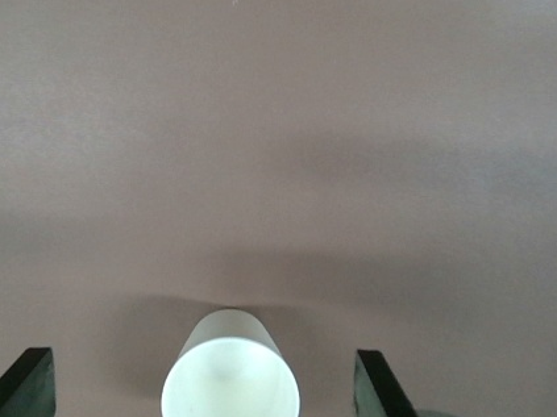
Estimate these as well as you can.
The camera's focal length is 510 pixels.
The off-center distance of the white cup from the gripper centerline is 4 mm to the right.
Ignoring sideways offset, the white cup is ahead of the fingertips along the tool axis by 194 mm.
